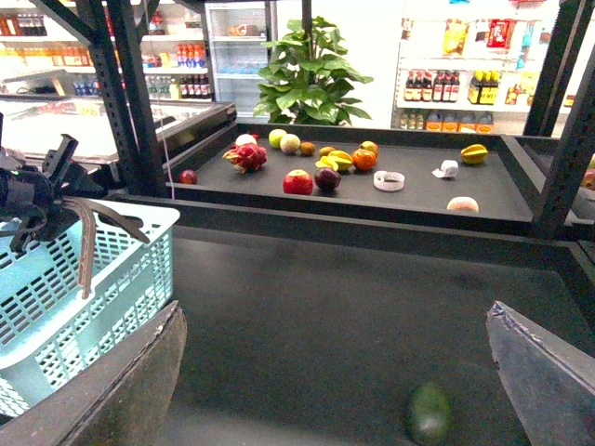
**Question:** Tell me the horizontal and vertical moves to align the end effector with the basket @ [54, 332]. Give it in centimeters.
**Answer:** 28.8 to the left, 24.4 down

**Question:** How far should I advance the hand so its fingertips are level with the basket @ [54, 332], in centimeters? Just the number.
**Answer:** 22.7

